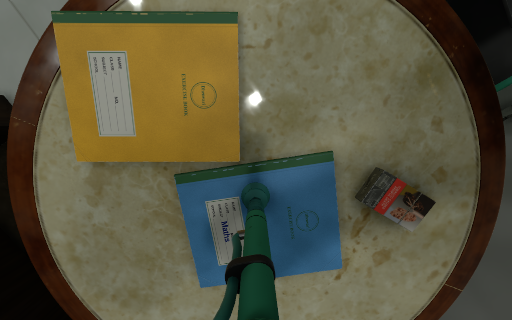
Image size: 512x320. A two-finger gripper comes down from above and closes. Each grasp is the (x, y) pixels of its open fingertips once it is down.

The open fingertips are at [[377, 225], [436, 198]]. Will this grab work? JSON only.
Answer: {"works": true}

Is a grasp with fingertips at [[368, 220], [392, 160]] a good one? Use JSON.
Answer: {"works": true}

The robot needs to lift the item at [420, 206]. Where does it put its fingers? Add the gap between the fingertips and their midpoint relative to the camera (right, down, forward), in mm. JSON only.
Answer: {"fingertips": [[374, 220], [409, 174]], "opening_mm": 66, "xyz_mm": [161, 45, 237]}

